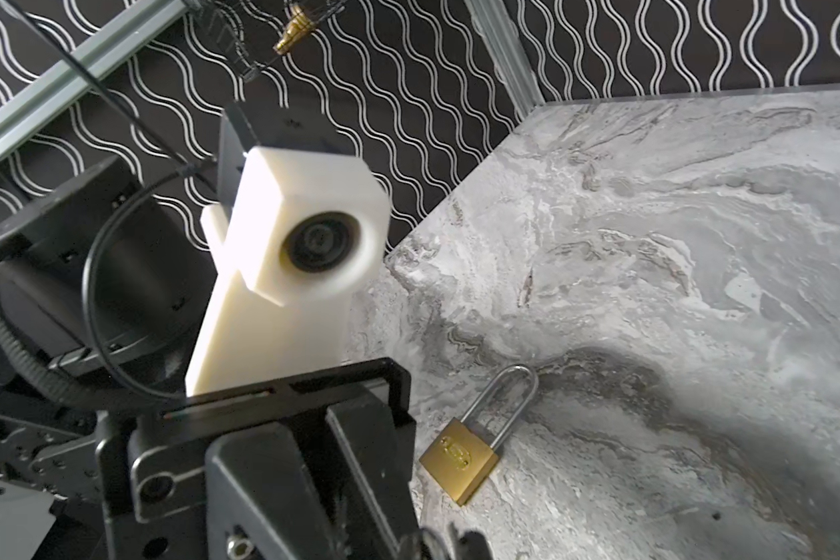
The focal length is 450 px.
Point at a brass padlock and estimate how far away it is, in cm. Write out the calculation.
Pixel: (458, 459)
Edges: (439, 484), (533, 369)
Apparent size = sqrt((533 - 439)^2 + (484 - 369)^2) = 149 px
Actual size: about 11.7 cm
Depth = focal length * actual size / apparent size = 450 * 11.7 / 149 = 35.3 cm
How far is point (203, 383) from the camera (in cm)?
13.7
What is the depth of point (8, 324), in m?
0.16
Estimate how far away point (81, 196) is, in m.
0.16
